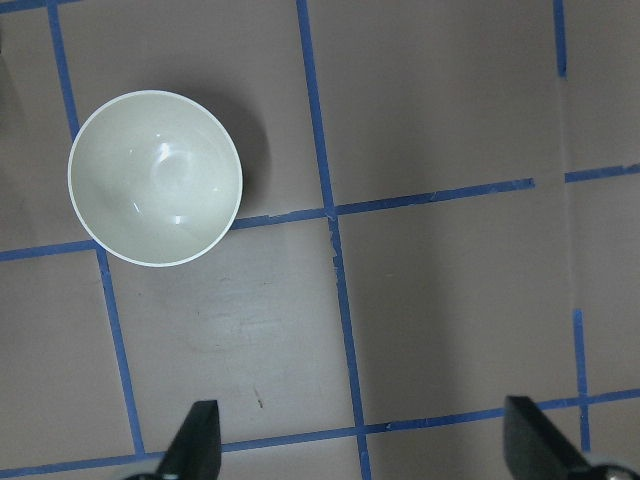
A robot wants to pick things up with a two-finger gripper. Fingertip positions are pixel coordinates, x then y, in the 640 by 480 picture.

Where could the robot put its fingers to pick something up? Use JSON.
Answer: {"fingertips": [[163, 84], [165, 155]]}

